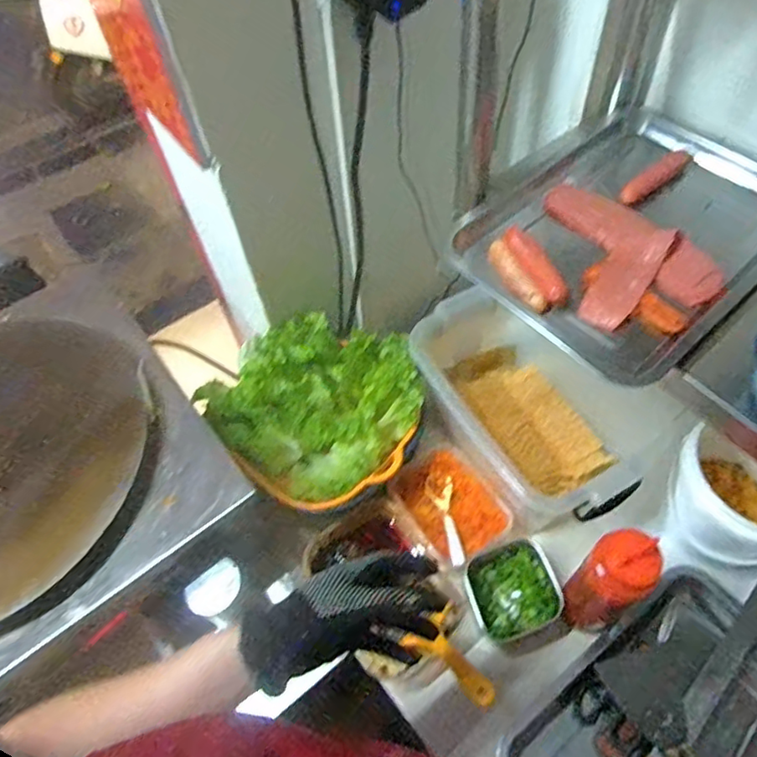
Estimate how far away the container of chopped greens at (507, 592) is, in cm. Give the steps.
Edges: (497, 545), (532, 635)
Physical size ≈ 12.0 cm
Apparent size = √((532 - 497)² + (635 - 545)²) = 97 px
Focal length ≈ 590 px
Depth = focal length × physical size / apparent size = 590 × 12.0 / 97 = 73.0 cm
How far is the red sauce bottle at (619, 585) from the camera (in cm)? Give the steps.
Edges: (648, 534), (578, 630)
Physical size ≈ 13.0 cm
Apparent size = √((648 - 578)² + (630 - 534)²) = 119 px
Depth = focal length × physical size / apparent size = 590 × 13.0 / 119 = 64.5 cm
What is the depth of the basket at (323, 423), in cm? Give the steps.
Edges: (237, 463), (406, 336)
Physical size ≈ 29.0 cm
Apparent size = √((406 - 237)² + (463 - 336)²) = 211 px
Depth = focal length × physical size / apparent size = 590 × 29.0 / 211 = 81.1 cm
